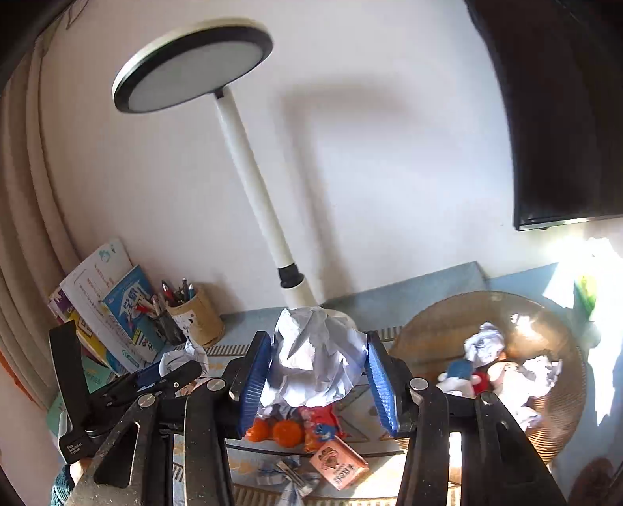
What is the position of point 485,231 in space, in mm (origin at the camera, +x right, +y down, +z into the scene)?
(315, -47, 360)

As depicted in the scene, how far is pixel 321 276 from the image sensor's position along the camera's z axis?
45.6 cm

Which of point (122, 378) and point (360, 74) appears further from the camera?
point (360, 74)

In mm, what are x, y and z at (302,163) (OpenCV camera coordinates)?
(-15, -141, 361)

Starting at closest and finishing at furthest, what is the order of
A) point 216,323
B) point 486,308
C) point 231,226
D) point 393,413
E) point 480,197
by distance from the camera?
point 393,413
point 486,308
point 480,197
point 231,226
point 216,323

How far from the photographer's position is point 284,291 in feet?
1.24

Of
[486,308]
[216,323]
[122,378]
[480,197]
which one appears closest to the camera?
[122,378]

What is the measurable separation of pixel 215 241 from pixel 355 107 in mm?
346

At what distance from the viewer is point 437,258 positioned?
0.40m

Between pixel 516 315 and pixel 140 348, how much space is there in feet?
2.46

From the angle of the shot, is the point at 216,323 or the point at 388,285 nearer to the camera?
the point at 388,285

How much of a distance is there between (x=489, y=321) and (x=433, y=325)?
0.10 metres

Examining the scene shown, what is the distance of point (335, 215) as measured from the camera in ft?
1.30

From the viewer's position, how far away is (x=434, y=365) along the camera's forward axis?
28.1cm

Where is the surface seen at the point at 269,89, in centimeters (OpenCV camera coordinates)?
(-6.4, -25.4, 30.8)

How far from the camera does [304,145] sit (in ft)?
1.14

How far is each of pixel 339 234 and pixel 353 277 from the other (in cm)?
8.9

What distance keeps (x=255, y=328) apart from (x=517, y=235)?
576 millimetres

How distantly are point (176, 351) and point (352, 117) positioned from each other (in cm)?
38.1

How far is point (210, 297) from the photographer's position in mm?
524

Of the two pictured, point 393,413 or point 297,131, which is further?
point 297,131

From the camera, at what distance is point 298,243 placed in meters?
0.43

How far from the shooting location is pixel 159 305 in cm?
47.1
